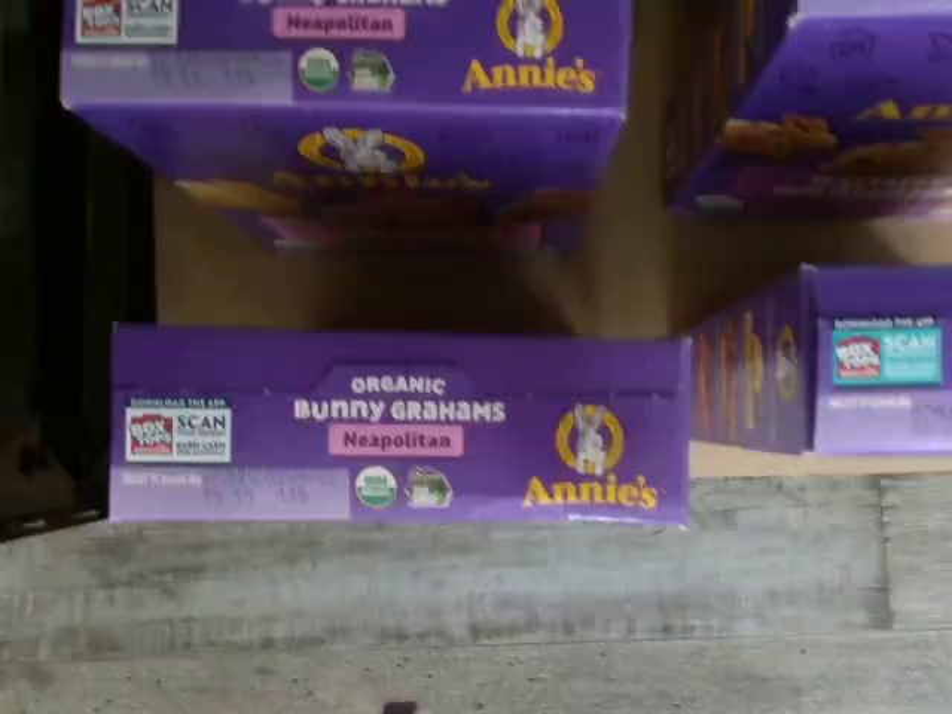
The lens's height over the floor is 484 millimetres.
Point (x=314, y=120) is 267 millimetres above the floor.
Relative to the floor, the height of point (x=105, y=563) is 0 millimetres.
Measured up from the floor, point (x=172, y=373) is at 276 millimetres.
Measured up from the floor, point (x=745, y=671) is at 0 millimetres.
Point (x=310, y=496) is 274 millimetres above the floor.
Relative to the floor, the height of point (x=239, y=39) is 278 millimetres.
